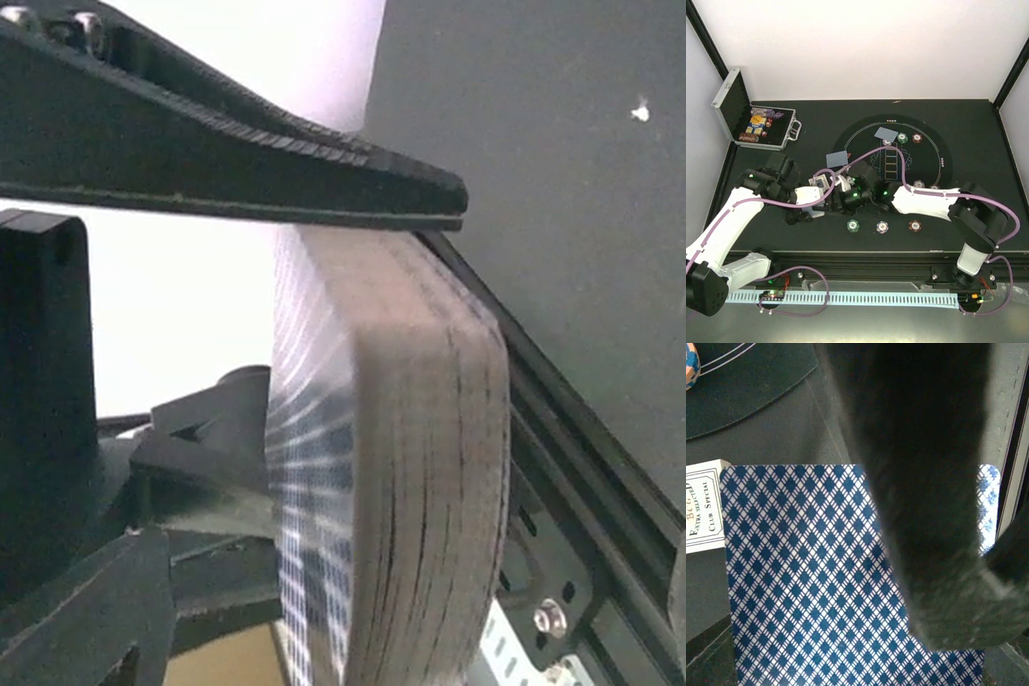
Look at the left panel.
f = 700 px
The deck located at column 395, row 484 sits 1.3 inches from the gripper's fingertips.
